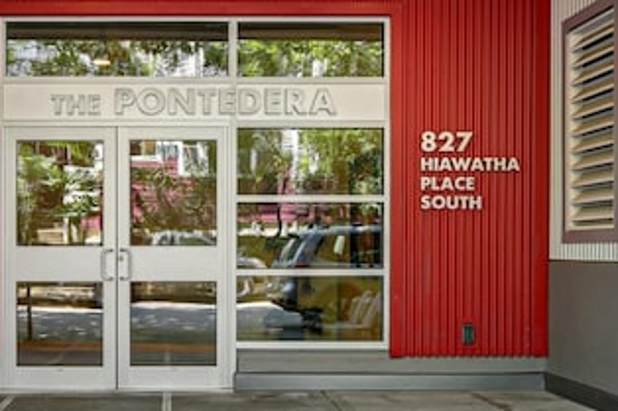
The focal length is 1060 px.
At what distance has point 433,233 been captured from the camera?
956 cm

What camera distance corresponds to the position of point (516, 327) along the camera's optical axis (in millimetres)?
9654

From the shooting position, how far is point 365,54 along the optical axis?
959cm

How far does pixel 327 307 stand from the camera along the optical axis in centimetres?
953

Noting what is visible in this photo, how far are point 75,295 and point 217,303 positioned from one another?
4.13 feet

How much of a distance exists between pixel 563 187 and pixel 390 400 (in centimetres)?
233

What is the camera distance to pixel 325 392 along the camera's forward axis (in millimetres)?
9342

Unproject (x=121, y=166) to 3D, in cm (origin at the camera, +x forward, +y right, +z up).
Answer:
(930, -167, 35)

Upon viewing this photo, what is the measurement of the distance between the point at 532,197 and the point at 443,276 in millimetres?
1062

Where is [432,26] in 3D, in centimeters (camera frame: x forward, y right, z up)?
(957, 110, 161)

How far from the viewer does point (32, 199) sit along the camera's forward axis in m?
9.27

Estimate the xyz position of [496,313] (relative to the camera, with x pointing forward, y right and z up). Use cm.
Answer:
(964, 165, -95)

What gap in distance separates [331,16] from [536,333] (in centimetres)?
335

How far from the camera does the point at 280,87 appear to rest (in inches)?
373

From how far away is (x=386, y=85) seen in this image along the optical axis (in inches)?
376

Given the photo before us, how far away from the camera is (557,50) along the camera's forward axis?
9.44 metres

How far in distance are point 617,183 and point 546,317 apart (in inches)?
75.4

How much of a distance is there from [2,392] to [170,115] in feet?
9.34
